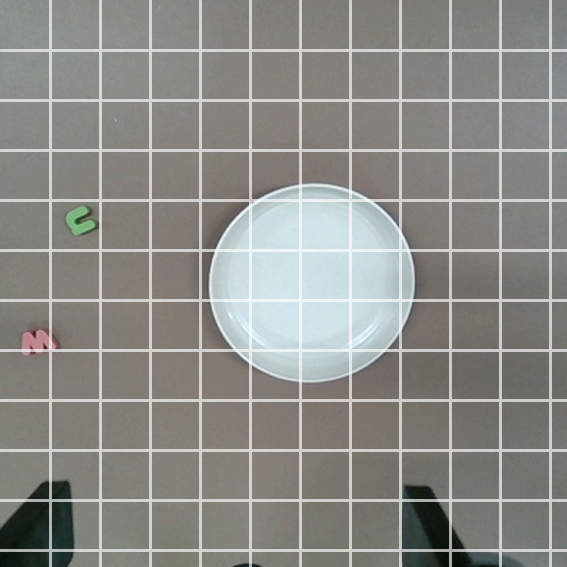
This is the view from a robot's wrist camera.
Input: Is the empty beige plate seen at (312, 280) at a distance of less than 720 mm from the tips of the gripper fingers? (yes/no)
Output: Yes
